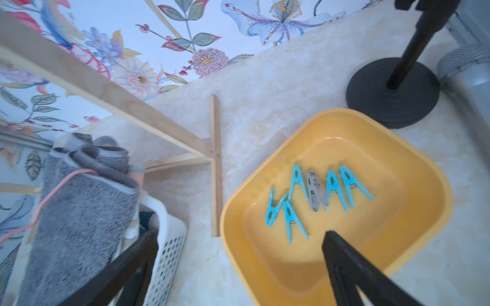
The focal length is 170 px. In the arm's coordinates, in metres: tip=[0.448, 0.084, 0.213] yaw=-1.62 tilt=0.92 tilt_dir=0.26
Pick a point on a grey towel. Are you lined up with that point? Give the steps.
Grey towel: at (87, 213)
Where the gripper would land if it went straight down: (286, 231)
Offset right in the picture ≈ -0.231 m
Offset up in the picture ≈ 0.020 m
Picture right, in the arm's axes = (cos(yaw), sin(yaw)) = (cos(-1.62), sin(-1.62)) = (-0.049, -0.999)
Picture up, in the arm's axes = (-sin(yaw), cos(yaw)) = (0.999, -0.049)
Move = offset right · picture right + offset up · picture up = -0.231 · (-0.049, -0.999) + 0.020 · (0.999, -0.049) = (0.031, 0.230) m
New position = tip + move = (0.448, 0.084) + (0.031, 0.230) = (0.479, 0.314) m
Length of the move = √(0.031² + 0.230²) = 0.232 m
Lined up (within 0.02 m)? 0.232 ≥ 0.02, so no
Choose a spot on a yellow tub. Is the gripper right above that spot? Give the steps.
Yellow tub: at (388, 226)
Where the gripper would land if it went straight down: (286, 231)
Offset right in the picture ≈ 0.128 m
Offset up in the picture ≈ 0.007 m
Picture right, in the arm's axes = (cos(yaw), sin(yaw)) = (cos(-1.62), sin(-1.62)) = (-0.049, -0.999)
Picture up, in the arm's axes = (-sin(yaw), cos(yaw)) = (0.999, -0.049)
Move = offset right · picture right + offset up · picture up = 0.128 · (-0.049, -0.999) + 0.007 · (0.999, -0.049) = (0.001, -0.128) m
New position = tip + move = (0.448, 0.084) + (0.001, -0.128) = (0.449, -0.044) m
Length of the move = √(0.001² + (-0.128)²) = 0.128 m
Lined up (within 0.02 m)? 0.128 ≥ 0.02, so no
